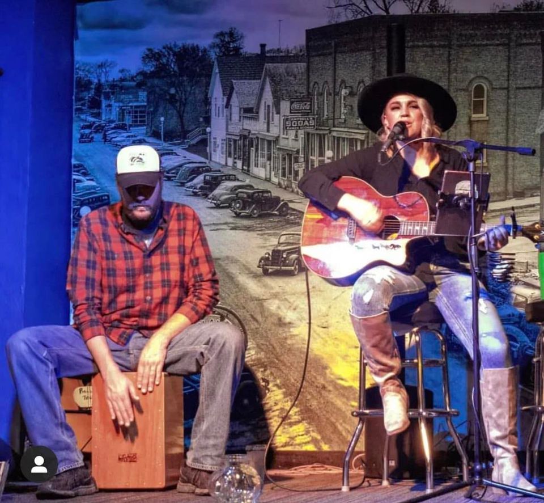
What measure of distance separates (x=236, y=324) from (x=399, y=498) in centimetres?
174

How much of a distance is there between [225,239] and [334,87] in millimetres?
1095

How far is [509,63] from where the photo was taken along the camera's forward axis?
518cm

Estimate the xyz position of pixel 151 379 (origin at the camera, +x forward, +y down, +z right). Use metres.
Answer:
(3.98, 0.56, -0.53)

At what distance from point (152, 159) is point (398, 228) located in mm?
1206

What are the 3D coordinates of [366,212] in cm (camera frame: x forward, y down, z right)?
(426, -18, 45)

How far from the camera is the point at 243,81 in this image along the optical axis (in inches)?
213

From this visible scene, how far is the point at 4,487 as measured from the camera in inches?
170

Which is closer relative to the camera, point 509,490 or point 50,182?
point 509,490

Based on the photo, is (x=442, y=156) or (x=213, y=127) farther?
(x=213, y=127)

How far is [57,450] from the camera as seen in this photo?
3875 millimetres

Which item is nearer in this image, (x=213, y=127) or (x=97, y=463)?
(x=97, y=463)

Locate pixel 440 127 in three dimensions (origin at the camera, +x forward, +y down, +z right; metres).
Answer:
(4.83, -0.66, 0.90)

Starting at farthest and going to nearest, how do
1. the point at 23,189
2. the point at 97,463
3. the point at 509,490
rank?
the point at 23,189 > the point at 97,463 > the point at 509,490

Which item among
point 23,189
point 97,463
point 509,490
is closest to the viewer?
point 509,490

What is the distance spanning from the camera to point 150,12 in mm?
5363

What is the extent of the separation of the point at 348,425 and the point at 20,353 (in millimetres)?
1980

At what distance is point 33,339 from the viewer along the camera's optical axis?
399 cm

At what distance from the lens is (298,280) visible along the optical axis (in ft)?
17.2

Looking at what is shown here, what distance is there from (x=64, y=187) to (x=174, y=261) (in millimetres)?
1193

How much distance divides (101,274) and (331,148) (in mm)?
1702

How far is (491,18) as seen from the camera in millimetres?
5211

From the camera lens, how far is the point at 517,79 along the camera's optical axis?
5.18 m
